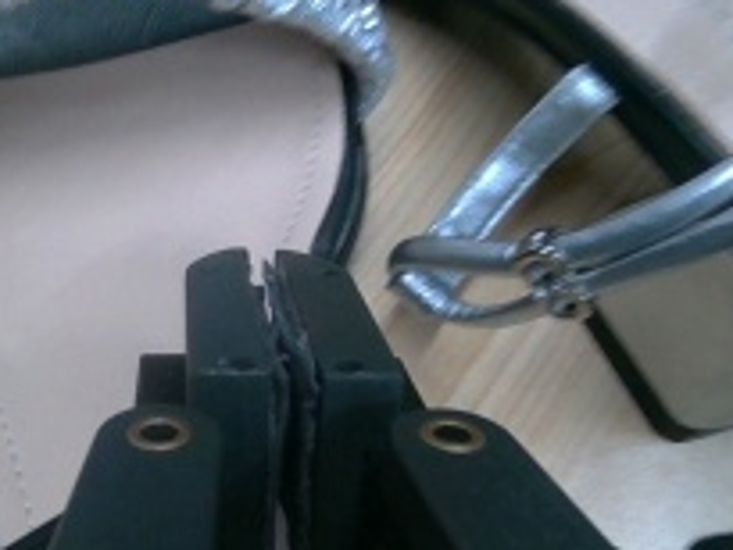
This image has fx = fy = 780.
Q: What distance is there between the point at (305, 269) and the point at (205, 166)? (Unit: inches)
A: about 1.7 in
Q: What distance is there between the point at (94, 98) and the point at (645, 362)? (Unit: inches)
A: about 4.7 in
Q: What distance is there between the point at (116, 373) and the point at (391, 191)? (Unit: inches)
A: about 3.1 in
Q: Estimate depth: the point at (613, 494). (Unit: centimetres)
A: about 15.9 cm
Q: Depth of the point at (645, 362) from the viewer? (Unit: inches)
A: about 6.5 in
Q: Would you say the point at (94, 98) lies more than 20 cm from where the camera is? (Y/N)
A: N
